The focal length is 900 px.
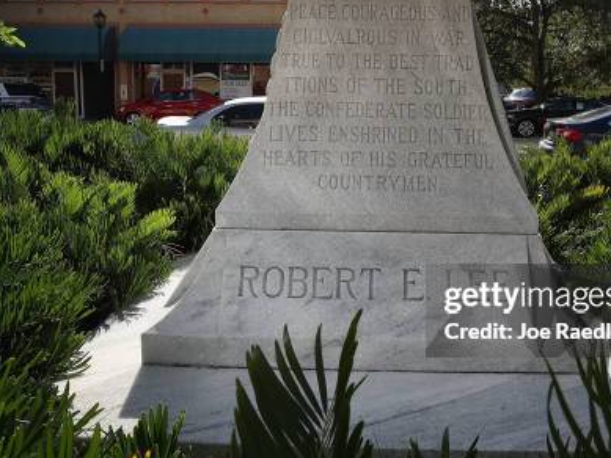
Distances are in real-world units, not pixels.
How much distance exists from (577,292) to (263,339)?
4.50 feet

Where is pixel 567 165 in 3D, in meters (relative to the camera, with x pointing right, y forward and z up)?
(2.17, 7.33, 0.53)

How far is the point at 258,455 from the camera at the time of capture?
167cm

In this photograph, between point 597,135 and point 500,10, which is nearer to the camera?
point 597,135

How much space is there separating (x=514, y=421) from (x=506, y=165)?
4.13 feet

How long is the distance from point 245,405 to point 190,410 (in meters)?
1.64

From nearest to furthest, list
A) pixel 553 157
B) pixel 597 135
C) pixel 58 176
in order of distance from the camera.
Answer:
pixel 58 176 < pixel 553 157 < pixel 597 135

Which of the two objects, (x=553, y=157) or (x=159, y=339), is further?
(x=553, y=157)

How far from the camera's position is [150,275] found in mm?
5227

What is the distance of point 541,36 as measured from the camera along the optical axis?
100.0ft

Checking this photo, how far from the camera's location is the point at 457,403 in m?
3.33

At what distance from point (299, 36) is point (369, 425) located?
5.89 ft

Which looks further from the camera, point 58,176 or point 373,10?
point 58,176

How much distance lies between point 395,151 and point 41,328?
165cm

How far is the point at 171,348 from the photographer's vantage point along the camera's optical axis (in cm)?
381

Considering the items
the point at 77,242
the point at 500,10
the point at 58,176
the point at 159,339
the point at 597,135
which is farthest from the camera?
the point at 500,10

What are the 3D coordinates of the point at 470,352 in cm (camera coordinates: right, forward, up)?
(68, 370, -51)

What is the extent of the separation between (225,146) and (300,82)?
175 inches

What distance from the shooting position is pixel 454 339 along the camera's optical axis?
3705 mm

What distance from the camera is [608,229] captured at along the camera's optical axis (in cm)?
492

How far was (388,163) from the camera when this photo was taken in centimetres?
396

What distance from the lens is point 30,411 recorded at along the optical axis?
2017 millimetres

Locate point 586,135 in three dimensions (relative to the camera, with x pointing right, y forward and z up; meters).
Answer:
(5.08, 15.97, 1.69)
